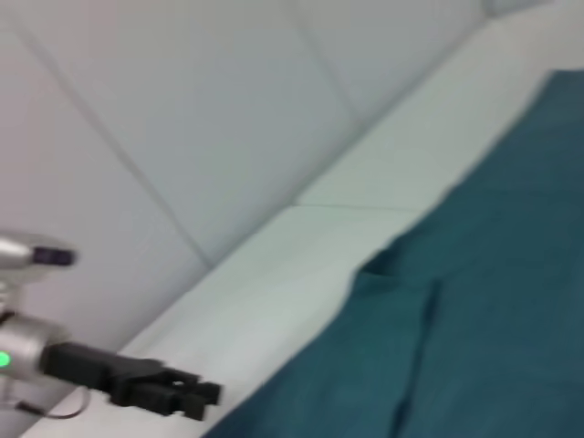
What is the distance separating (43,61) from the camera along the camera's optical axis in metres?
0.775

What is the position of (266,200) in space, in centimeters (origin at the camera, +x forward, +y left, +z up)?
(96.3, 5.3, 3.6)

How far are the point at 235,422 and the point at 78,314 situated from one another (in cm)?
44.3

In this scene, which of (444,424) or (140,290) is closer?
(444,424)

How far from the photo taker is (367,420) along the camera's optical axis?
1.378ft

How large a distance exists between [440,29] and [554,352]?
33.62 inches

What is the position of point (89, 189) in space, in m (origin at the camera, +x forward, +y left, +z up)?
(0.825, 0.307, 0.047)

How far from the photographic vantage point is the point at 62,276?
82.4cm

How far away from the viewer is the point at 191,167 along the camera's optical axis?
35.16 inches

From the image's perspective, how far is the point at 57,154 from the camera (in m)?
0.798

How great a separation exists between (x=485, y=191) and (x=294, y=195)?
43.7cm

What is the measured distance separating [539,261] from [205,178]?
57.5cm

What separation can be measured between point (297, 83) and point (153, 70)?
0.247 m

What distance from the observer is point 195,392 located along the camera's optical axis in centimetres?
49.3

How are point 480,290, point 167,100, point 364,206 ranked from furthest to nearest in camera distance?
point 167,100 → point 364,206 → point 480,290

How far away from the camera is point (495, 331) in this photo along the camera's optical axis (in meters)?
0.425

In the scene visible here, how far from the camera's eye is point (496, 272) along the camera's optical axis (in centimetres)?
48.1

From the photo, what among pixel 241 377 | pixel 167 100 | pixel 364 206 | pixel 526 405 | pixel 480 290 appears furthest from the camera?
pixel 167 100

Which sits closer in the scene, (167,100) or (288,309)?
(288,309)

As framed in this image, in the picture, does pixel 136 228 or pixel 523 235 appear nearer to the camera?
pixel 523 235

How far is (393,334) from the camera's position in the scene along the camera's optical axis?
483 mm

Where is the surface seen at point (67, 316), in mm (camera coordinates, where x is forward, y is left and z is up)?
(835, 343, -142)

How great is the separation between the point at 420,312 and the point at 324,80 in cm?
60.1
